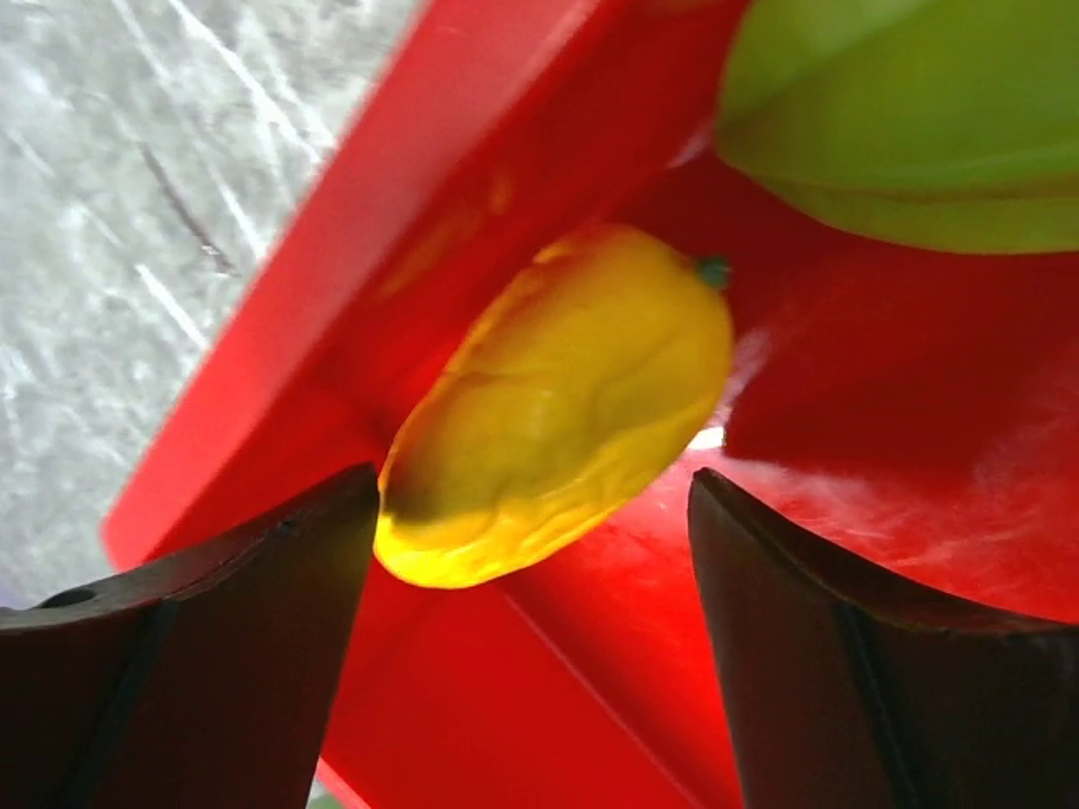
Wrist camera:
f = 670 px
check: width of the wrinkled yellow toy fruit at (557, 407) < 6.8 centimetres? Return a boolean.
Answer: true
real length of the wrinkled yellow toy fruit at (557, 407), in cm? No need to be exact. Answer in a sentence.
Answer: Measured along its longest side, the wrinkled yellow toy fruit at (557, 407) is about 9 centimetres.
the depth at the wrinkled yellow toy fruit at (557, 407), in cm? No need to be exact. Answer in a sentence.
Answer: The depth of the wrinkled yellow toy fruit at (557, 407) is 12 centimetres.
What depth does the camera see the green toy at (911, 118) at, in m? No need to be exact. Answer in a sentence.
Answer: Looking through the camera, the green toy at (911, 118) is about 0.07 metres away.
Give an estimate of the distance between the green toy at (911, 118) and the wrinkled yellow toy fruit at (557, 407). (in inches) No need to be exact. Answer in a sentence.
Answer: The distance of the green toy at (911, 118) from the wrinkled yellow toy fruit at (557, 407) is about 3 inches.
